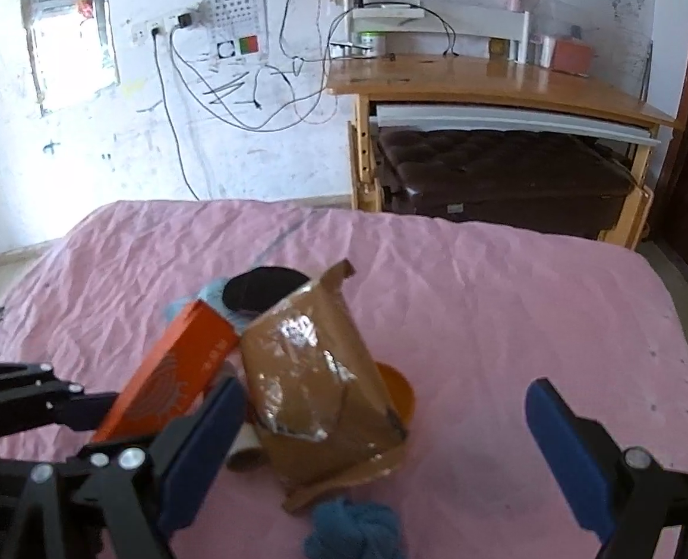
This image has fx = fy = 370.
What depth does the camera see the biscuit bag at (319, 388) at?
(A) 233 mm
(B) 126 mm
(B)

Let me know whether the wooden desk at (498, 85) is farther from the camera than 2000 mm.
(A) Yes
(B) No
(B)

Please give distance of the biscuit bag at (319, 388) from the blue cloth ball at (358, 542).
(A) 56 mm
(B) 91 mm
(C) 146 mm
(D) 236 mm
(A)

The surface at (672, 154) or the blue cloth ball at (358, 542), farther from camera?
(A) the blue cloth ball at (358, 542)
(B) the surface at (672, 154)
(B)

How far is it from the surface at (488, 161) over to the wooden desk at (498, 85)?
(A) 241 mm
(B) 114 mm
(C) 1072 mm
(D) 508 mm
(A)

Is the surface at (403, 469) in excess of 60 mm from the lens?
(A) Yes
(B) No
(A)

